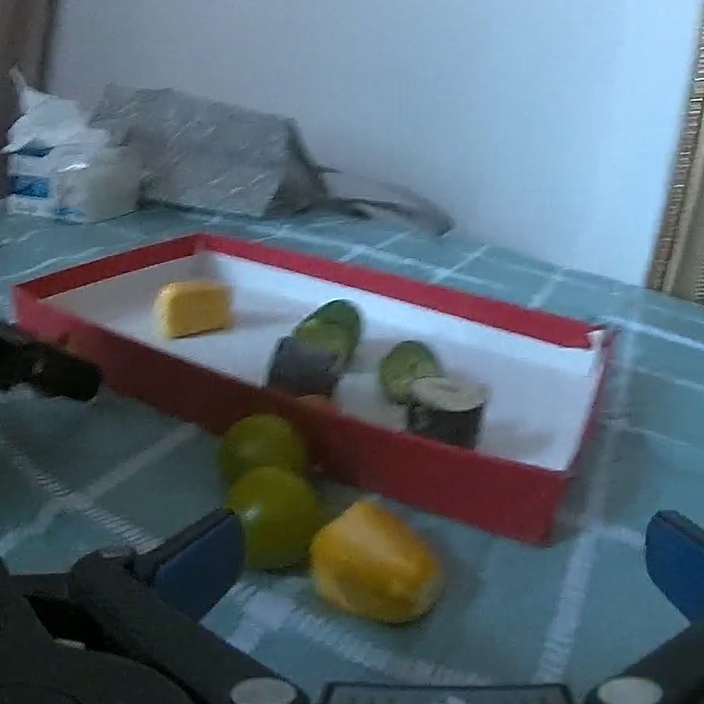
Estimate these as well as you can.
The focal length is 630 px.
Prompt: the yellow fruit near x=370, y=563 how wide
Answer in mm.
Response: 41 millimetres.

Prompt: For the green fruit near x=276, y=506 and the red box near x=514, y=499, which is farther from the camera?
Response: The red box.

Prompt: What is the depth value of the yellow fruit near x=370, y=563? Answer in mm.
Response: 181 millimetres.

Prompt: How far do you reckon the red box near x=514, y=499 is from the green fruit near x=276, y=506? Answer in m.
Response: 0.088 metres.

